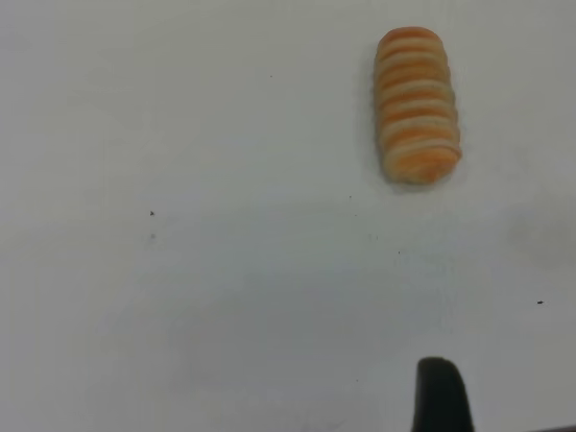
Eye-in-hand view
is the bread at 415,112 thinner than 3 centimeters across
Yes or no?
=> no
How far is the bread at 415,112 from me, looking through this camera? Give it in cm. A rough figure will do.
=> about 50 centimeters
